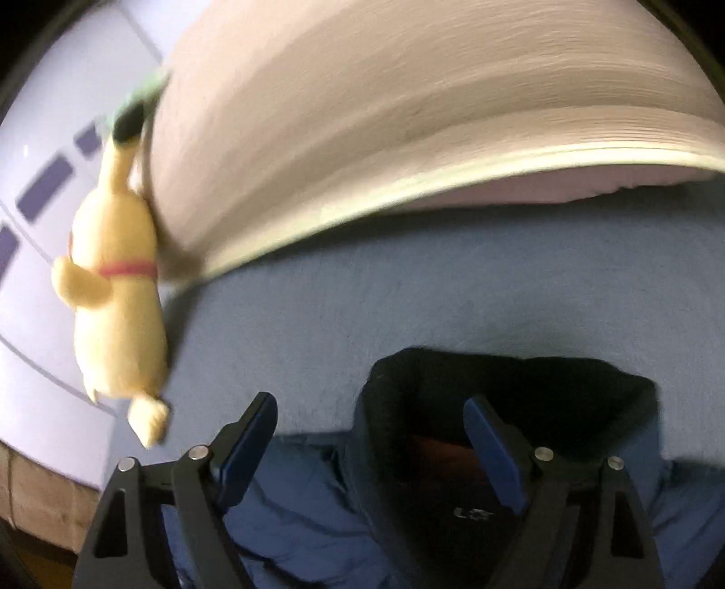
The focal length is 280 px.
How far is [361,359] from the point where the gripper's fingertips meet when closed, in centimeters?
6.6

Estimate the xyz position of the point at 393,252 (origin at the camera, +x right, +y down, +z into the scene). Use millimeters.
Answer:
(24, -59, 242)

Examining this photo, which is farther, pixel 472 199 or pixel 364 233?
pixel 364 233

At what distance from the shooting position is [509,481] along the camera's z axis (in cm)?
6.3

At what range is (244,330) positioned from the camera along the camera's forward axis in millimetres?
266

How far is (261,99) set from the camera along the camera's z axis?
153 millimetres

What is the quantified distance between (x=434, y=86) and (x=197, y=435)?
1.126ft

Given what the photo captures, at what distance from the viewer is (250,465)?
0.259ft

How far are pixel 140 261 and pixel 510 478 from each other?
392 millimetres

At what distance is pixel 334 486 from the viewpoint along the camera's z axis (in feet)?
0.496

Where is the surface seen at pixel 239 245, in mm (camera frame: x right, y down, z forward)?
(-155, -89, 306)

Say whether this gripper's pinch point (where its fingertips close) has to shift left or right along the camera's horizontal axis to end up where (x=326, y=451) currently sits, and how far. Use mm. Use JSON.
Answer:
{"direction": "left", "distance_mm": 27}

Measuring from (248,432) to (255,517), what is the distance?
13.5 cm

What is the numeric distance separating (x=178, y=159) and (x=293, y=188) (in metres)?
0.156

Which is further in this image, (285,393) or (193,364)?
(193,364)

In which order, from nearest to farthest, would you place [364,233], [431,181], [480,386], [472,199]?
1. [480,386]
2. [431,181]
3. [472,199]
4. [364,233]

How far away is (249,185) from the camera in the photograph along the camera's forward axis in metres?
0.228

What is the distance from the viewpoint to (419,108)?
0.141 metres

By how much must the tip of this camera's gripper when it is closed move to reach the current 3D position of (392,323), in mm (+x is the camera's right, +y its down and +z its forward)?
(17, -33, 72)

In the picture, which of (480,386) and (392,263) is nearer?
(480,386)

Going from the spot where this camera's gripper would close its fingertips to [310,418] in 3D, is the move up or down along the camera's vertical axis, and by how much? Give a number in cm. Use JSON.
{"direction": "down", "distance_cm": 3.4}

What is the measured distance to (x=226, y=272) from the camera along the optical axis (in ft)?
1.166

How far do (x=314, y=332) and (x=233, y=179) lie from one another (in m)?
0.171

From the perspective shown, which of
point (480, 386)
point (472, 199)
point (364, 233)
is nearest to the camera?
point (480, 386)

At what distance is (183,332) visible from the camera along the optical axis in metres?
0.324

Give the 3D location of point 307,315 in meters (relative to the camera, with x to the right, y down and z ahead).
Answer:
(-0.052, -0.003, 0.240)

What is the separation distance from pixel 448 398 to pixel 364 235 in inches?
7.30
